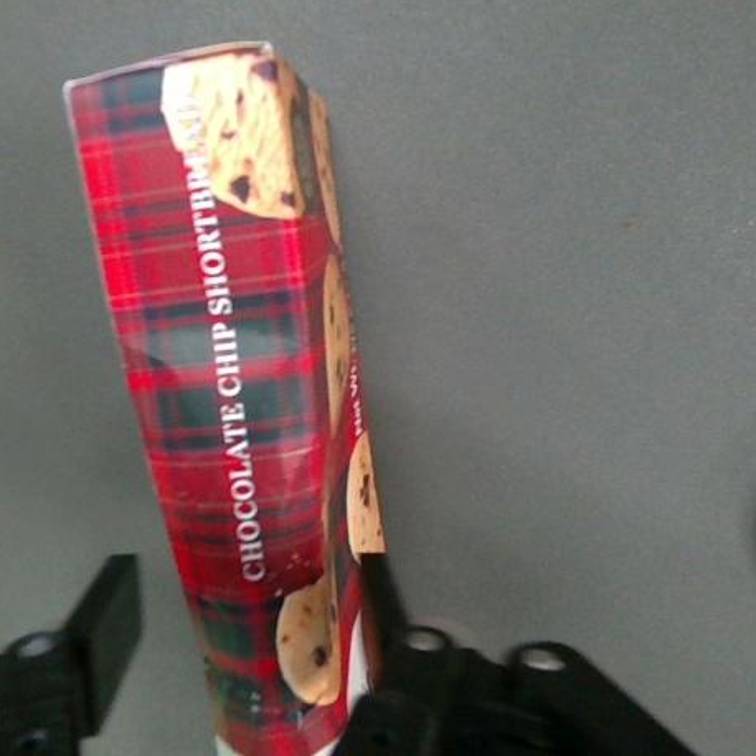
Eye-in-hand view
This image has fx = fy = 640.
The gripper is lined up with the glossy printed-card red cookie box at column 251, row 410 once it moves 0.5 cm right and 5.0 cm up.
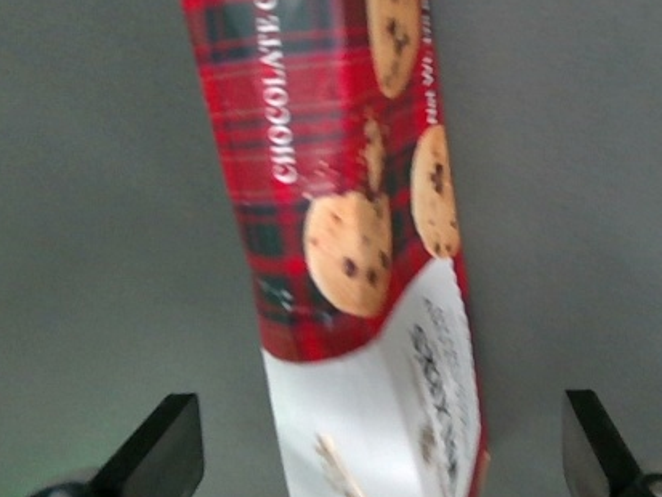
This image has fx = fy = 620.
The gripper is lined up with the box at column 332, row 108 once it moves 0.8 cm left and 7.5 cm up.
